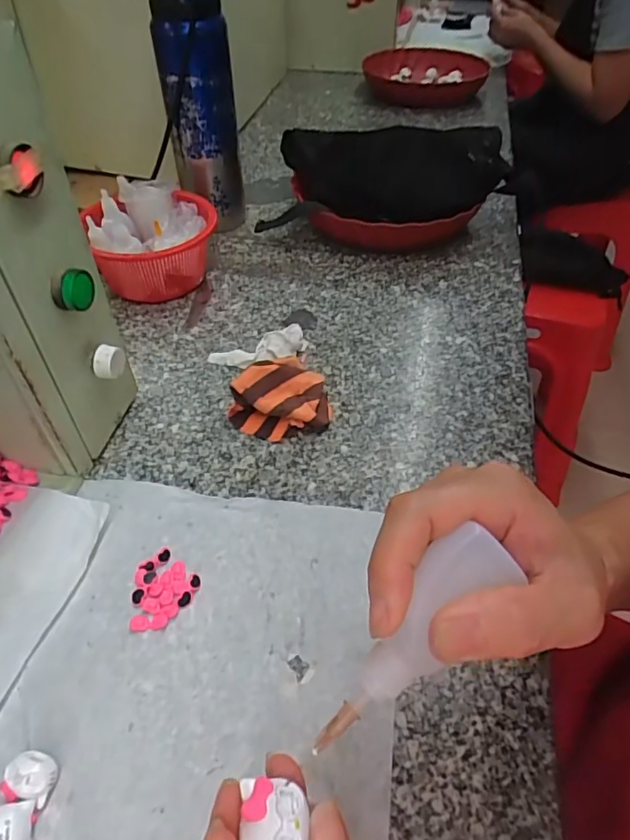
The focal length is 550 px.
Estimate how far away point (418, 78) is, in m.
1.066
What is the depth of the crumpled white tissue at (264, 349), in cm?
53.3
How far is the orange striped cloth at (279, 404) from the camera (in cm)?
47.1
